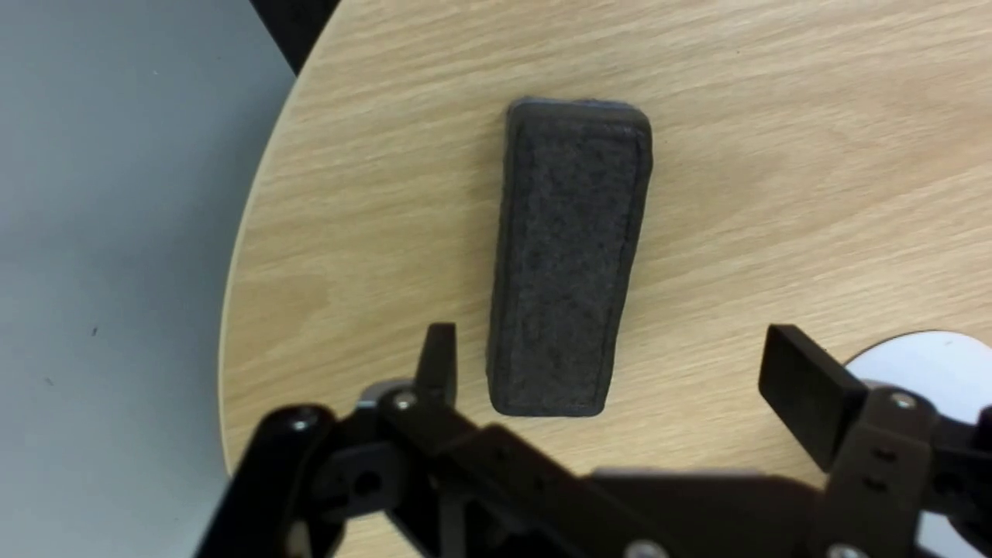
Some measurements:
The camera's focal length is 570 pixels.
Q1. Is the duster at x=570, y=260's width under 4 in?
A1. yes

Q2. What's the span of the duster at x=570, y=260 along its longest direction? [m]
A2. Around 0.131 m long.

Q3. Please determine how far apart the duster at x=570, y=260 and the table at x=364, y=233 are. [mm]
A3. Roughly 82 mm in a straight line.

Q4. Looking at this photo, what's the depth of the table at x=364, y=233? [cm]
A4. Around 22.8 cm.

